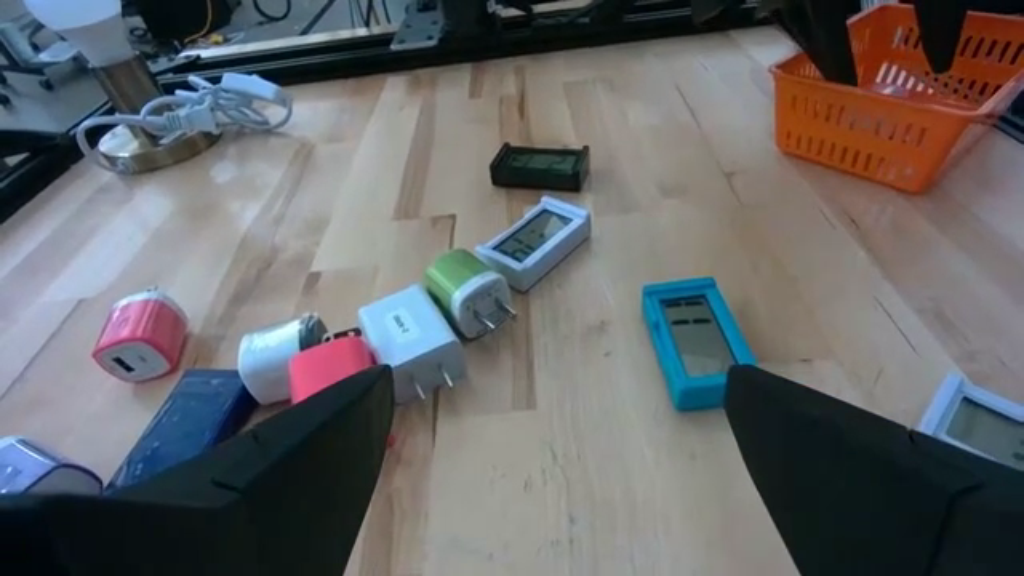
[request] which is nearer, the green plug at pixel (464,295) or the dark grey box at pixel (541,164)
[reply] The green plug is nearer.
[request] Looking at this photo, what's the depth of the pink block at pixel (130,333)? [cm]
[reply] Its depth is about 24.2 cm.
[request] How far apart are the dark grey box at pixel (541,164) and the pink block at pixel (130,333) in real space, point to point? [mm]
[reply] Looks like 246 mm.
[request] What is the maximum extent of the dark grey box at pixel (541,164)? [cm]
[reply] That's around 6.5 cm.
